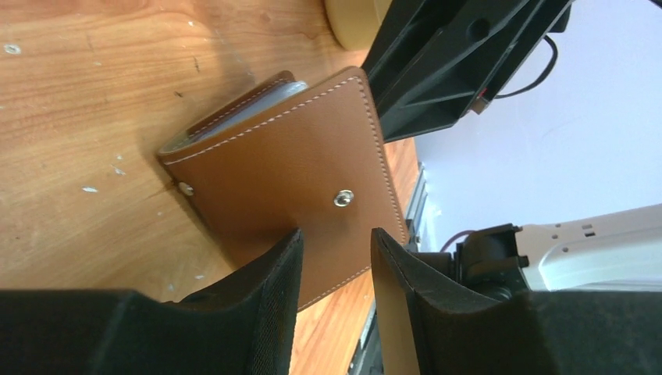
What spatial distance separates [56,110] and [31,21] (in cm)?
2.4

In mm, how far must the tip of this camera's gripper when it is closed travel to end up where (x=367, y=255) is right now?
24

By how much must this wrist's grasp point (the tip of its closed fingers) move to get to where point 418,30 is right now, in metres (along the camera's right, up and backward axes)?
(0.039, 0.094, -0.009)

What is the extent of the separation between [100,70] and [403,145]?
1.517ft

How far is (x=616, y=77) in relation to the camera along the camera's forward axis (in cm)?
51.9

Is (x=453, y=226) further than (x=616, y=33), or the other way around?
(x=453, y=226)

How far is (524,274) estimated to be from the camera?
0.346m

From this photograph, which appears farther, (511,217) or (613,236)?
(511,217)

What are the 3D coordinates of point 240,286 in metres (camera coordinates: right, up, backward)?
(-0.023, -0.023, -0.082)

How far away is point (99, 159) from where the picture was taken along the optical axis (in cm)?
10.4

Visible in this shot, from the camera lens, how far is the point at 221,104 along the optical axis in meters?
0.156

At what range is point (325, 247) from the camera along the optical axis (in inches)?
6.05

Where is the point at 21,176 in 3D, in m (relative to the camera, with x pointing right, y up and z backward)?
(-0.082, 0.004, -0.086)

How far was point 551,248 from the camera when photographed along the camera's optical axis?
0.343 m

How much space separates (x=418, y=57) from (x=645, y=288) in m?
0.341

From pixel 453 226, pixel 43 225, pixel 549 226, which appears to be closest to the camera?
pixel 43 225

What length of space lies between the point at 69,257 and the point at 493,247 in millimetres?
383

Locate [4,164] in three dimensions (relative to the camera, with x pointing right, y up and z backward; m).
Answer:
(-0.083, 0.007, -0.083)

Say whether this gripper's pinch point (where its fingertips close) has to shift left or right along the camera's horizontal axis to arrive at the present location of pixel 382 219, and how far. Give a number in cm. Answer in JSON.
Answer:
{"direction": "right", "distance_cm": 2.2}

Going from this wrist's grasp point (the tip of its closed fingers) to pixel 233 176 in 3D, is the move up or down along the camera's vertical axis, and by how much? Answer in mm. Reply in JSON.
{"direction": "up", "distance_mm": 24}

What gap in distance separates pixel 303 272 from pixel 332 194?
0.041 metres

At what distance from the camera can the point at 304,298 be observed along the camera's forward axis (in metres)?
0.161

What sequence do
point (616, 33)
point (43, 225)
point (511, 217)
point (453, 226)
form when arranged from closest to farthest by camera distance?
point (43, 225) < point (616, 33) < point (511, 217) < point (453, 226)

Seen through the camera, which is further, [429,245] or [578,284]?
[429,245]

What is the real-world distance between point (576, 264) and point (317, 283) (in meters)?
0.298

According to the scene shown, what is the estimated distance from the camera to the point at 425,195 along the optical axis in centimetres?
70.6

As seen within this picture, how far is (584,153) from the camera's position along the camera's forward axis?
0.583 metres
